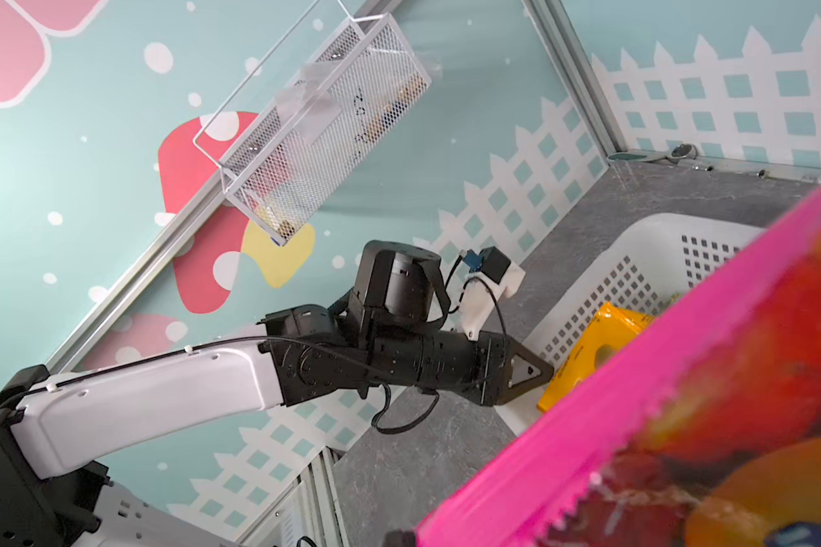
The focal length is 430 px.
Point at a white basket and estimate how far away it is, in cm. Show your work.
Pixel: (361, 80)
Edges: (240, 207), (406, 40)
Apparent size = √((406 - 240)² + (207 - 40)²) = 235 px
Actual size ≈ 24.3 cm
Distance = focal length × actual size / apparent size = 430 × 24.3 / 235 = 44.5 cm
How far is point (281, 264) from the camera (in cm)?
66.0
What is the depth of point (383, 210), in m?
0.683
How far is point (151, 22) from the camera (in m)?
0.512
